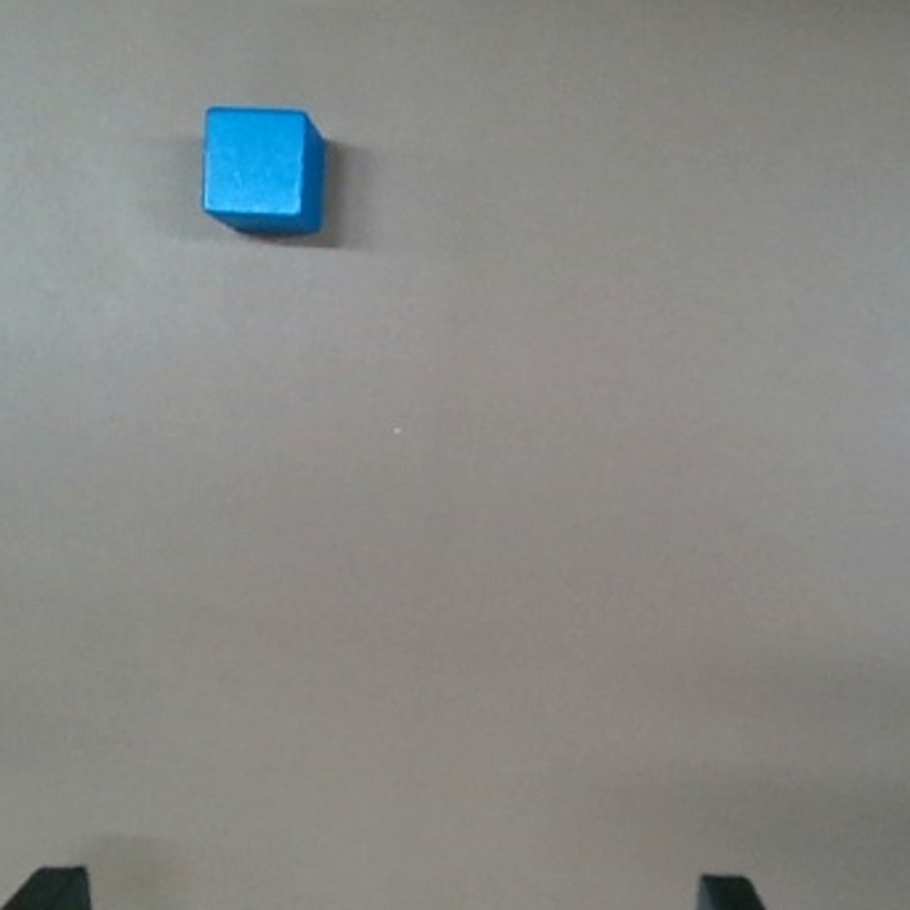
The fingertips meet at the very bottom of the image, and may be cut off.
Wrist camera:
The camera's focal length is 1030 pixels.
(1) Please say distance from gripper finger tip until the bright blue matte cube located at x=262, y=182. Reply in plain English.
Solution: Straight-line range from the fingertips to the bright blue matte cube located at x=262, y=182: 40.8 cm.
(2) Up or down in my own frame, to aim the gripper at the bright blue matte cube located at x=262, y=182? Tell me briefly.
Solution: It's up.
